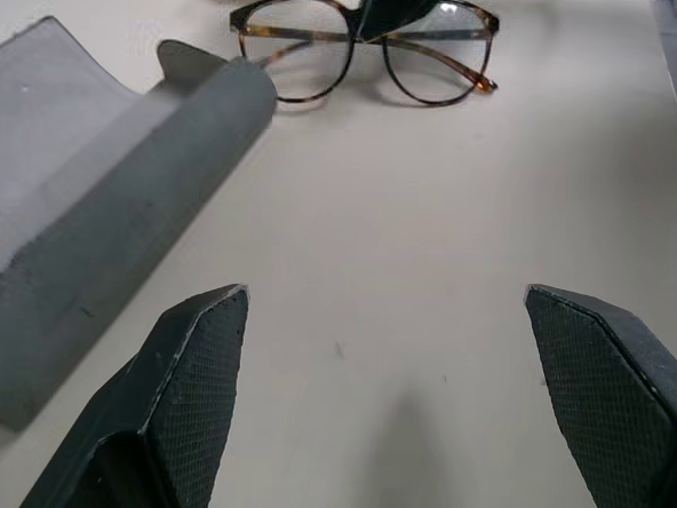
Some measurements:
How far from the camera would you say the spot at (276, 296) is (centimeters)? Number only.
15.0
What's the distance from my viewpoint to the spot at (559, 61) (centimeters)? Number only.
23.4
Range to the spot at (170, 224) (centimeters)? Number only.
15.8
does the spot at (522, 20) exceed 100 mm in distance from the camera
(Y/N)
Y
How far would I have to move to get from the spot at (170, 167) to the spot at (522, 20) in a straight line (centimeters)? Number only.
22.3
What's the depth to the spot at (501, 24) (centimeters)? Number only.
25.8
